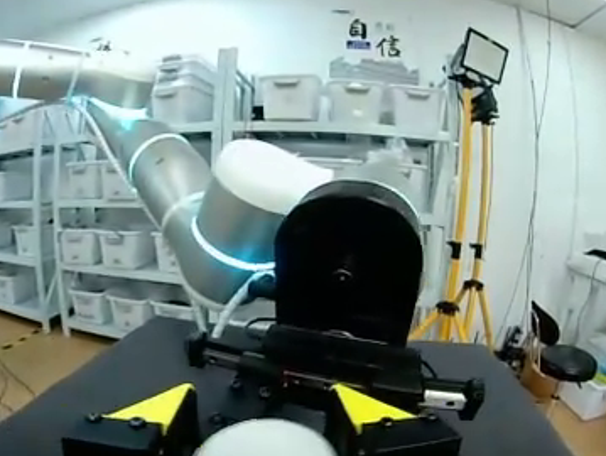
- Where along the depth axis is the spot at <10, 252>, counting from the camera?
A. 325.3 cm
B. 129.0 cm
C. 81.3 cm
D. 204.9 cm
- D.
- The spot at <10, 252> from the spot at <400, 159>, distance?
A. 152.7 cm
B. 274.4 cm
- B.
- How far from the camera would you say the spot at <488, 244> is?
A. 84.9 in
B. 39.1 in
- A.
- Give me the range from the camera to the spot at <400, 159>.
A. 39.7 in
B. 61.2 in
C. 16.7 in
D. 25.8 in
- B.
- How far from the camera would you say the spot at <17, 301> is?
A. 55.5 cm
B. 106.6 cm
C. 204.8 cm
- C.
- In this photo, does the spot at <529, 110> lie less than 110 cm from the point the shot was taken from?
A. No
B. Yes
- A.
